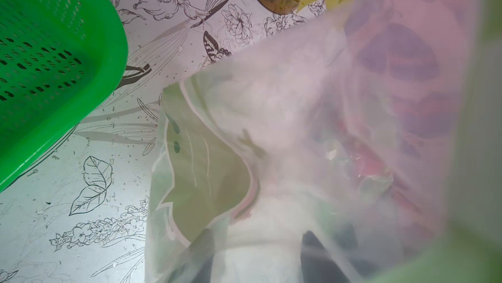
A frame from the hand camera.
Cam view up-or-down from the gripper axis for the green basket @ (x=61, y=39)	up
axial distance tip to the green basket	18 centimetres
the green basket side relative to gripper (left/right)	left
